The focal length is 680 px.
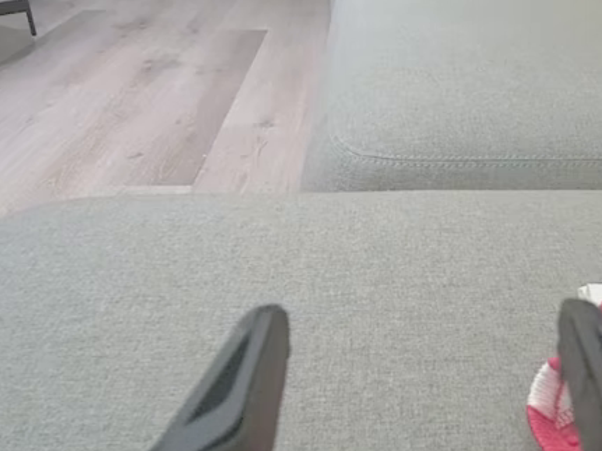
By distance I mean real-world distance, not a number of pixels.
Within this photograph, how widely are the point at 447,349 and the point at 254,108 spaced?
146.6 centimetres

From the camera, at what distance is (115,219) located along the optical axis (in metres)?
0.48

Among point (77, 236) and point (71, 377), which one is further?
point (77, 236)

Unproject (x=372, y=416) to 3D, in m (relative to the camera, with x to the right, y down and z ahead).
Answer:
(0.030, 0.080, 0.280)

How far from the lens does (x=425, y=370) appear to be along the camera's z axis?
300 mm

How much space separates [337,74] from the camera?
33.78 inches

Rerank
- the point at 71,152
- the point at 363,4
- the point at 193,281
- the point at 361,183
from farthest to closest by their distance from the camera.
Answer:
the point at 71,152 → the point at 363,4 → the point at 361,183 → the point at 193,281

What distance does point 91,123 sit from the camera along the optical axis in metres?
1.68

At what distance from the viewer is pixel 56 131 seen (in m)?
1.65

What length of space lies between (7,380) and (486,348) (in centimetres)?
22.1

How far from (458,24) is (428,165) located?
376 millimetres

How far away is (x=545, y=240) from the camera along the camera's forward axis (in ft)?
1.30

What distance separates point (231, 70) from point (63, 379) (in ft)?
5.75

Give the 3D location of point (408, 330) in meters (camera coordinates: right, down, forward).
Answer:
(0.052, 0.051, 0.327)

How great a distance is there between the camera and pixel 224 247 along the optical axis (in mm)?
424

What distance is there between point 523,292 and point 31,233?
1.043ft

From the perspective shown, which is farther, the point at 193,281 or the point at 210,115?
the point at 210,115

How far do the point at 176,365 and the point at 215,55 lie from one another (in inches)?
76.34

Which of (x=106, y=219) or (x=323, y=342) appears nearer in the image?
(x=323, y=342)

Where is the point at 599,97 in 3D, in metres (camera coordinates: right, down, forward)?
(0.307, -0.134, 0.671)

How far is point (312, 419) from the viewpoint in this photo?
11.13 inches

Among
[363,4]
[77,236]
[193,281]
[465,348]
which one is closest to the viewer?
[465,348]

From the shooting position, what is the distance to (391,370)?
0.30 m
